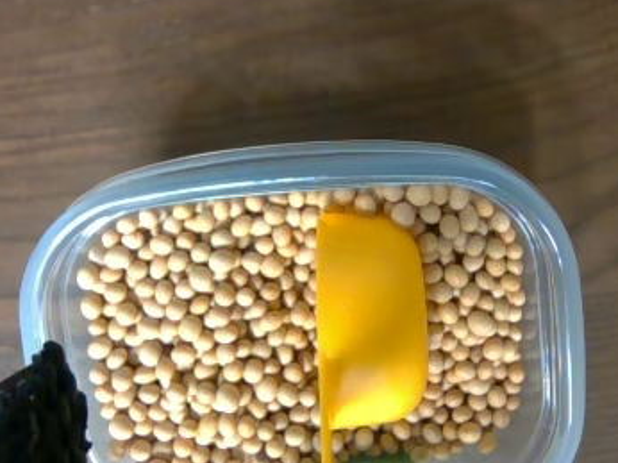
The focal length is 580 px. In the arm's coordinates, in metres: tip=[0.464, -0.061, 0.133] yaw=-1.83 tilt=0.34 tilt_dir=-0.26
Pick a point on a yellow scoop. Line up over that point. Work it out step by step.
Yellow scoop: pixel (370, 281)
Going straight down, the gripper lands at: (352, 283)
Offset right in the image ≈ 0.005 m
Offset up in the image ≈ 0.000 m
Image right, in the arm's axes = (cos(yaw), sin(yaw)) = (cos(-1.83), sin(-1.83)) = (-0.256, -0.967)
Image up, in the arm's axes = (-sin(yaw), cos(yaw)) = (0.967, -0.256)
Move = offset right × image right + offset up × image up = 0.005 × (-0.256, -0.967) + 0.000 × (0.967, -0.256) = (-0.001, -0.005) m
Target = tip + move = (0.464, -0.061) + (-0.001, -0.005) = (0.463, -0.066) m
Distance to move = √((-0.001)² + (-0.005)²) = 0.005 m
Lined up before moving (within 0.02 m)? 0.005 < 0.02, so yes
